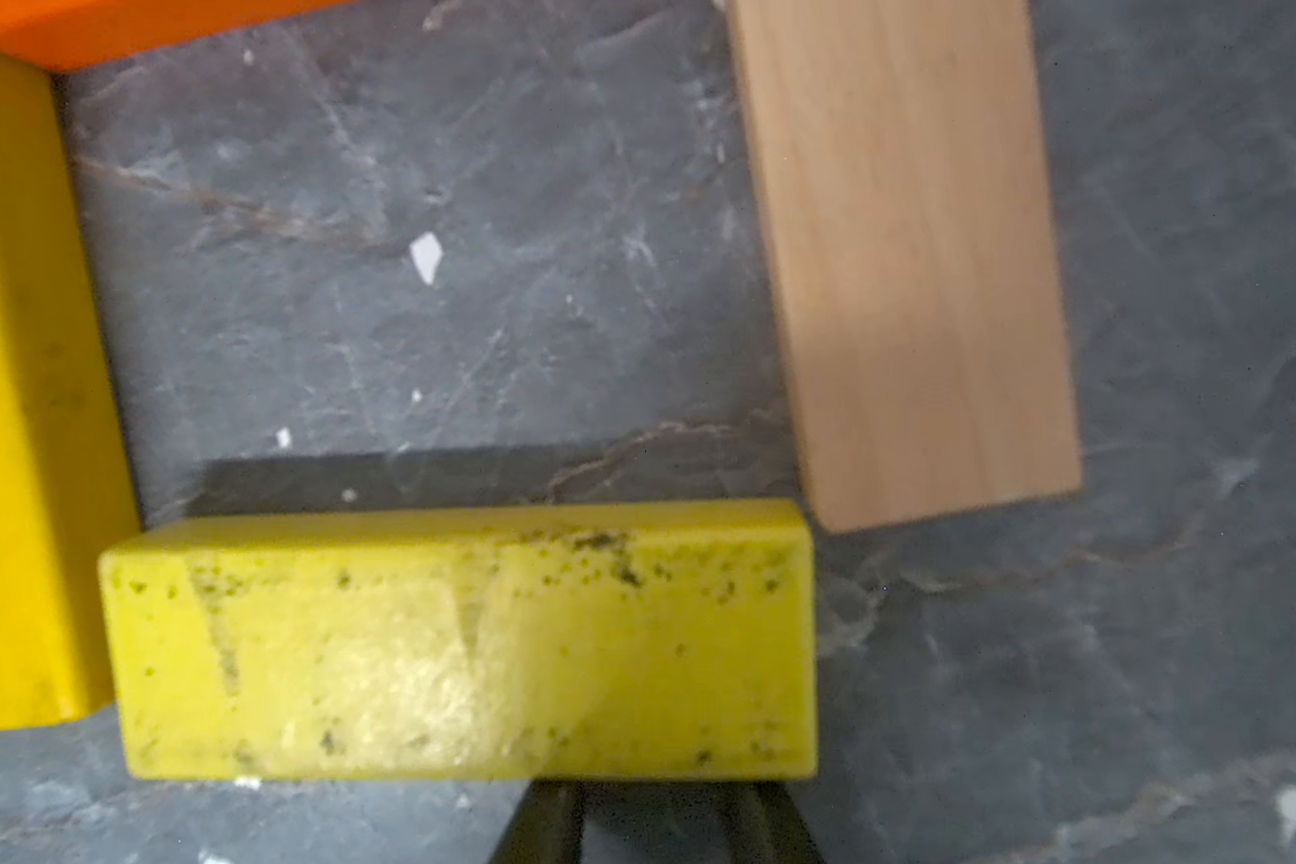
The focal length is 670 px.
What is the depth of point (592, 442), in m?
0.09
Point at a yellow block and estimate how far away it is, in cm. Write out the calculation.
Location: (457, 640)
Endpoints: (108, 653), (815, 638)
Size in pixels = √((815 − 108)² + (653 − 638)²) = 707 px
Real size ≈ 8.7 cm
Depth = focal length × real size ÷ size in pixels = 670 × 8.7 ÷ 707 = 8.2 cm
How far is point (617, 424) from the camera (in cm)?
9.2
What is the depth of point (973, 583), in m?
0.09
